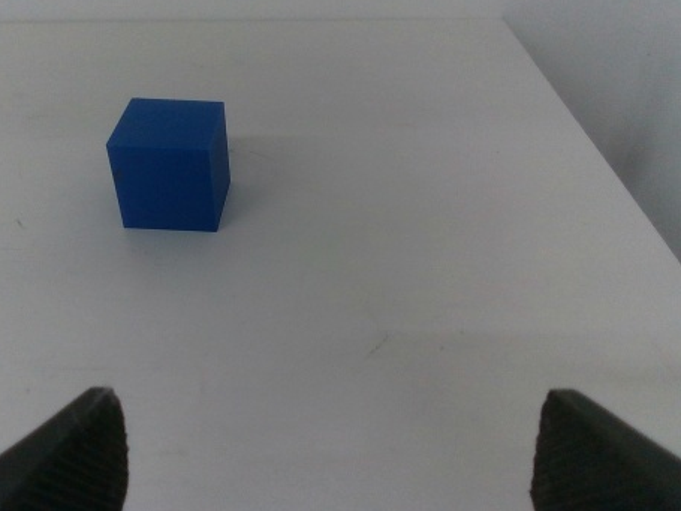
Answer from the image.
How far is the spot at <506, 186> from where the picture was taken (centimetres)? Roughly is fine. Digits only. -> 41
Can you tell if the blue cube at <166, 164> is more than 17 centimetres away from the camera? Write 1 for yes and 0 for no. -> 1
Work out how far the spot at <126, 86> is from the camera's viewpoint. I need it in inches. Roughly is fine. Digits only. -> 20
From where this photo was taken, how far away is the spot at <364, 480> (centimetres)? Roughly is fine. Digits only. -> 25
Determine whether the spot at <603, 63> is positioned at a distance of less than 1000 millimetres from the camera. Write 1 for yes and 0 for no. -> 1
